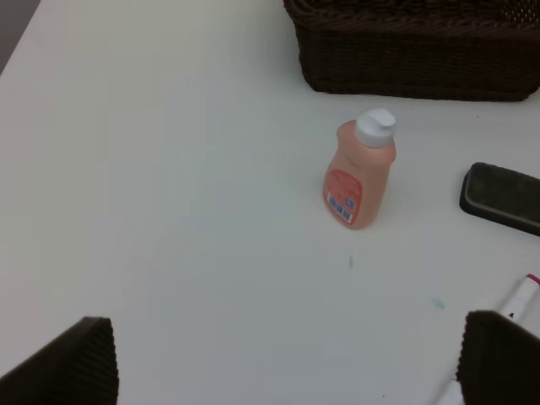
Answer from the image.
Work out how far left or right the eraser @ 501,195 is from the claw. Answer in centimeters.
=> Right 19.0 cm.
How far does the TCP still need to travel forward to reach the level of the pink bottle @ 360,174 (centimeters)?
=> ~24.3 cm.
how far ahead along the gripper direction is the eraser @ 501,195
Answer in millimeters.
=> ~302 mm.
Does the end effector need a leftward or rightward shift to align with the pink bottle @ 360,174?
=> Right.
